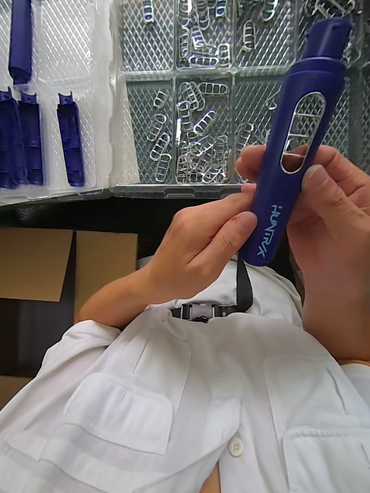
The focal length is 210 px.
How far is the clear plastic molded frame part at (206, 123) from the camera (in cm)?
38.8
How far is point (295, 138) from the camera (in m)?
0.154
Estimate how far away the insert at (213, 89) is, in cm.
38.8
